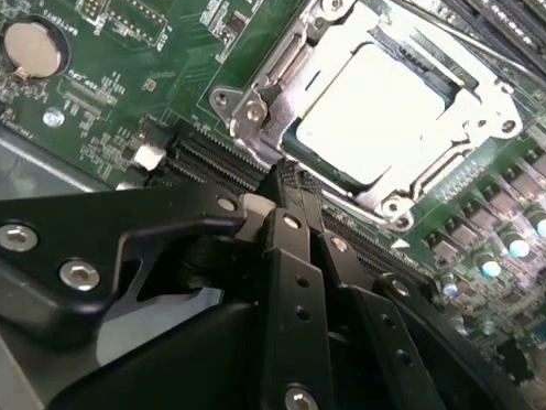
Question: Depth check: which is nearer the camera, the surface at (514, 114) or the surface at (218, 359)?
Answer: The closer one is the surface at (218, 359).

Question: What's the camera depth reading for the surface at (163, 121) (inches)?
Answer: Estimated at 6.8 in.

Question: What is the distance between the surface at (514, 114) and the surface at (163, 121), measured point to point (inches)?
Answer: Looks like 5.2 in.

